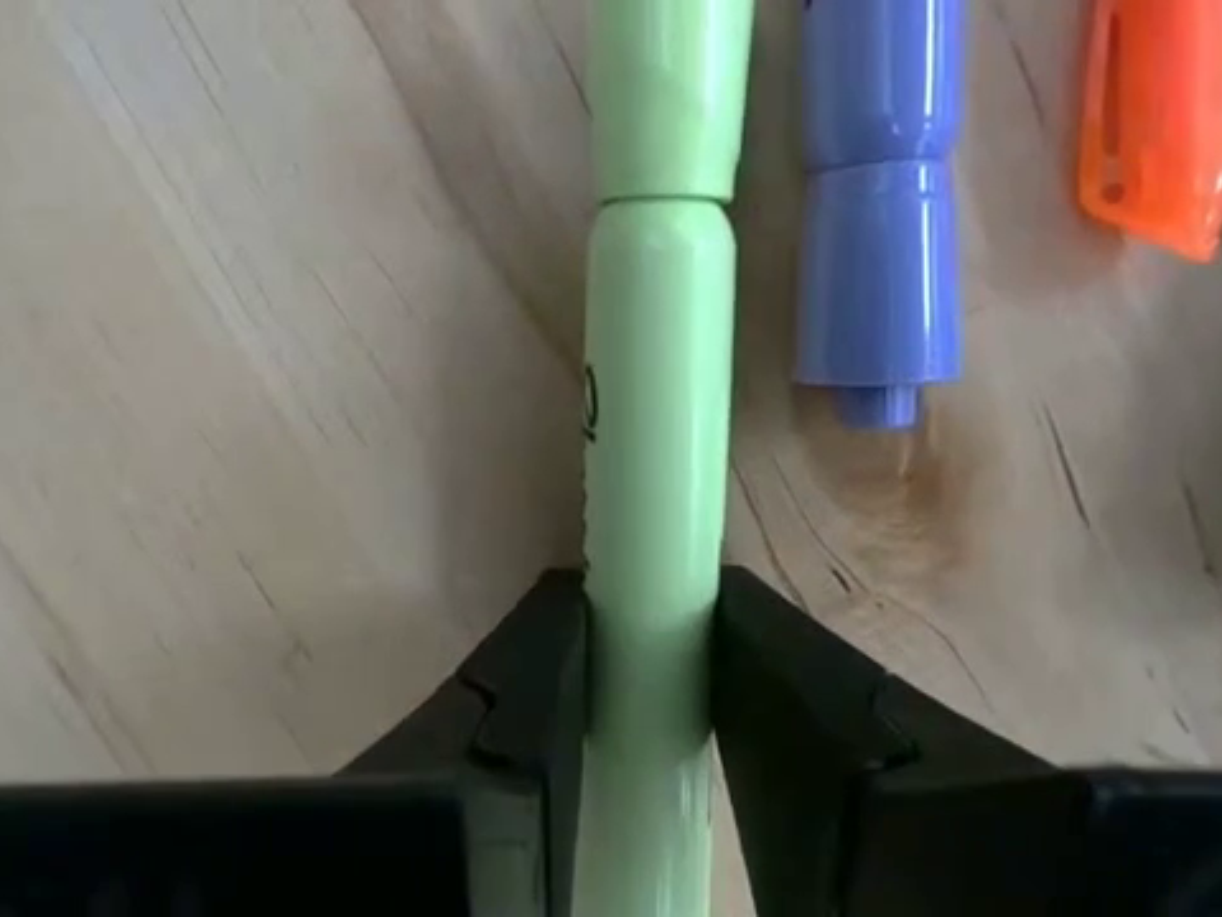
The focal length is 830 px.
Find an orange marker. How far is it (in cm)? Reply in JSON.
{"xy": [1172, 77], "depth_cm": 7.3}
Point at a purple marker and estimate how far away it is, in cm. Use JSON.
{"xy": [882, 64], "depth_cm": 7.1}
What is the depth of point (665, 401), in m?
0.077
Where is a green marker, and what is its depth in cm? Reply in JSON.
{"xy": [668, 42], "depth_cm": 7.3}
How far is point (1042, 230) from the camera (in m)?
0.078
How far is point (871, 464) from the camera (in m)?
0.083
